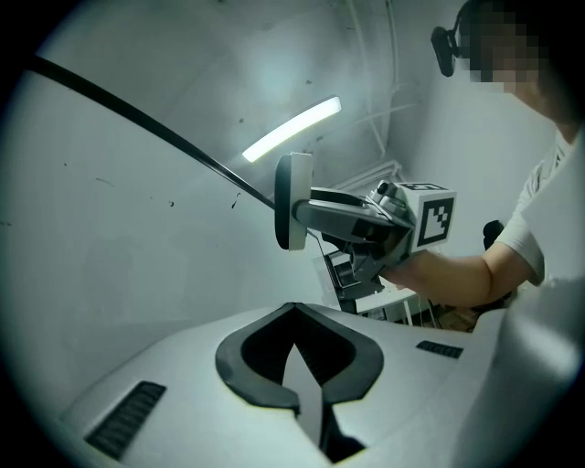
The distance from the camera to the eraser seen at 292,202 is 139 millimeters.
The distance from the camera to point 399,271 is 160 millimeters.
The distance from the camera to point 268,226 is 272 millimeters.
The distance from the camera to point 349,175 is 2783 millimeters.
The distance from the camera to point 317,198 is 192 millimeters.
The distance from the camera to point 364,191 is 2658 millimeters.
